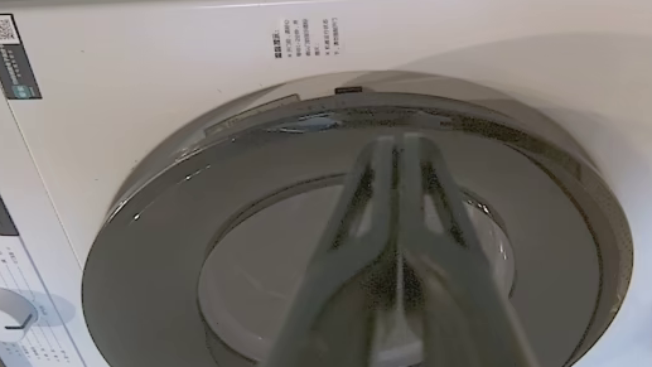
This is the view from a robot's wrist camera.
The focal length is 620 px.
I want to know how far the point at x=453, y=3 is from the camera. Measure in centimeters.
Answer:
39.8cm from the camera.
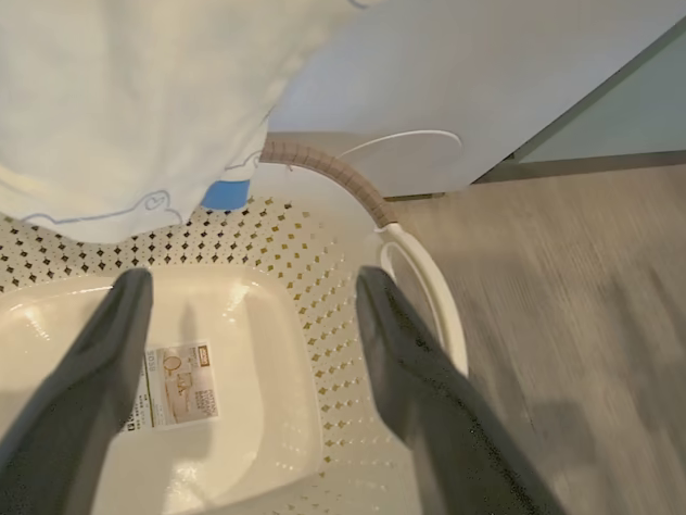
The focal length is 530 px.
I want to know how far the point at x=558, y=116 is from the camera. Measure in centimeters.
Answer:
38.9cm from the camera.
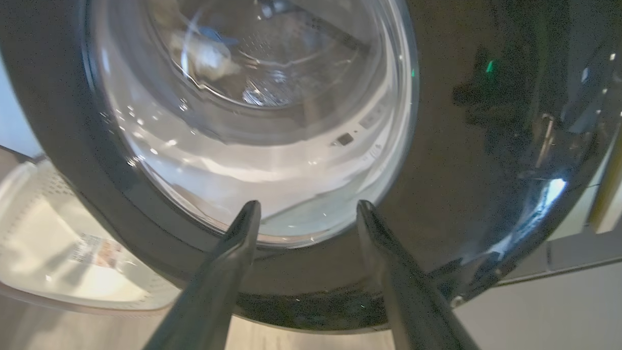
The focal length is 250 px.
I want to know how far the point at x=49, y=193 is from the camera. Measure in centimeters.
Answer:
43.0cm from the camera.
